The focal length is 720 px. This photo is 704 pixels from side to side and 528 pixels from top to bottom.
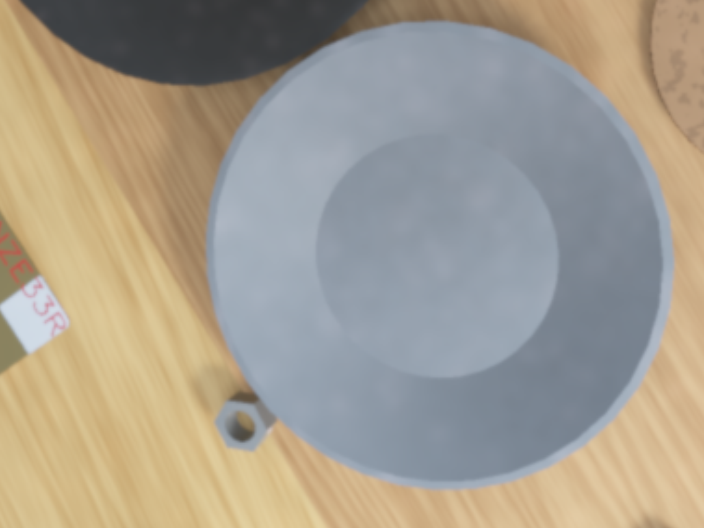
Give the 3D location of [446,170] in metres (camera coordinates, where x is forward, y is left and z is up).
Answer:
(0.238, -0.032, 0.031)

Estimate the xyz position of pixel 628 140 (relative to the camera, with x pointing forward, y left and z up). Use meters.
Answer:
(0.202, -0.079, 0.035)

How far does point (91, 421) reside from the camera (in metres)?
0.311

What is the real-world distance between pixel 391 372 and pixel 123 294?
11.5cm

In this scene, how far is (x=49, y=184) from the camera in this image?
294 mm

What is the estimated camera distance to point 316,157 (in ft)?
0.804

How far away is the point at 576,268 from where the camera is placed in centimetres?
22.8

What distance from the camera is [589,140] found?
210 millimetres

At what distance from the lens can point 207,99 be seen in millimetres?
264

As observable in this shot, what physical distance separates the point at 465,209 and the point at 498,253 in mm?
19

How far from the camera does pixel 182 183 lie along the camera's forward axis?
27.3 cm

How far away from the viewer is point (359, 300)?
256 mm

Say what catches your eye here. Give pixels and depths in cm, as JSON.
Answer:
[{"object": "nut", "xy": [236, 430], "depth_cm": 28.1}, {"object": "plate", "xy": [439, 255], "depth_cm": 24.4}]
